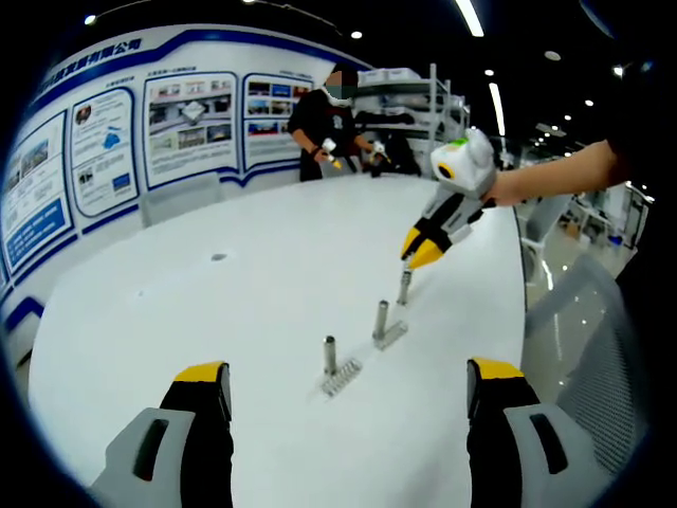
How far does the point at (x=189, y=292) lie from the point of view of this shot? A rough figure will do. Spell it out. Thirty-five centimetres.
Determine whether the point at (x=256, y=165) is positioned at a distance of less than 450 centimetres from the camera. Yes.
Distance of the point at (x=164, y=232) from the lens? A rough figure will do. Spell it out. Sixty-two centimetres.
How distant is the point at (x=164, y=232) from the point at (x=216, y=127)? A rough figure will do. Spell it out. One hundred sixty centimetres.
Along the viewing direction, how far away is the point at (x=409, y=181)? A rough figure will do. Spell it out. One hundred forty-three centimetres.
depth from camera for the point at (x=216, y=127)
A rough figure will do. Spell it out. One hundred sixty centimetres.
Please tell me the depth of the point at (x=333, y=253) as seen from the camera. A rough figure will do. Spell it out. Forty-nine centimetres.
